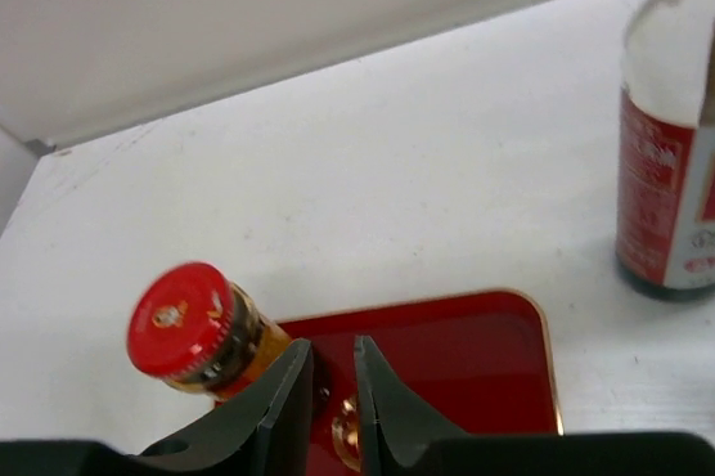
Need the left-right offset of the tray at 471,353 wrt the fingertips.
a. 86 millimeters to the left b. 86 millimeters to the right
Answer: b. 86 millimeters to the right
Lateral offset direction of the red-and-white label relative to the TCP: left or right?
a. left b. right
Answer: b. right
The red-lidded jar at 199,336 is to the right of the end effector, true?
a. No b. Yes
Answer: a. No
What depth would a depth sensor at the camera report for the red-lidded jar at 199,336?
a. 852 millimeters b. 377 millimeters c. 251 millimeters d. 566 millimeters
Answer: c. 251 millimeters
